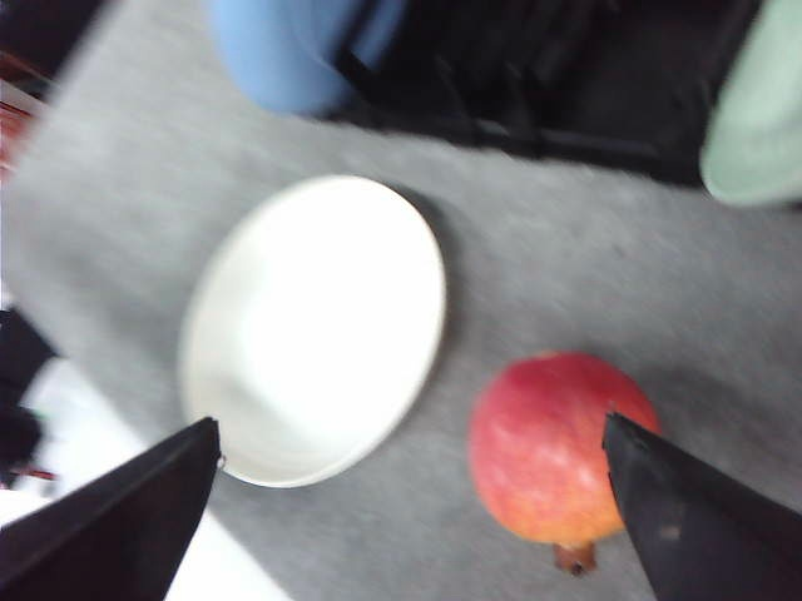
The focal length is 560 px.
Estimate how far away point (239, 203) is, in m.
0.466
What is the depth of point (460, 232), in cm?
35.0
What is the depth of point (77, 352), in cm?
50.7
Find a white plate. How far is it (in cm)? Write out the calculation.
Position in the image: (310, 338)
Opposite edges: (233, 475), (389, 189)
Size in pixels = sqrt((389 - 233)^2 + (475 - 189)^2) = 326 px
Real size ≈ 19.8 cm
Distance = focal length * real size / size in pixels = 560 * 19.8 / 326 = 34.0 cm
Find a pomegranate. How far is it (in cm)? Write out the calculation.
Position in the image: (539, 462)
Opposite edges: (505, 526), (616, 370)
Size in pixels = sqrt((616 - 505)^2 + (526 - 370)^2) = 191 px
Real size ≈ 7.6 cm
Distance = focal length * real size / size in pixels = 560 * 7.6 / 191 = 22.3 cm
